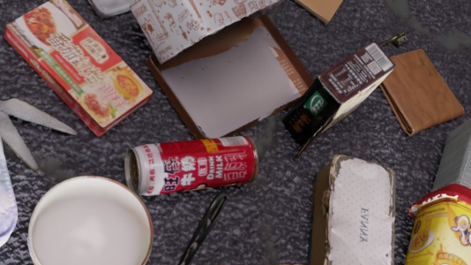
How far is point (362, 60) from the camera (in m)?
1.064
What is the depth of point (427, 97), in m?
1.076
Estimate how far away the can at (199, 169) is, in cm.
86.3
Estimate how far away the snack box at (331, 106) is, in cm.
95.2
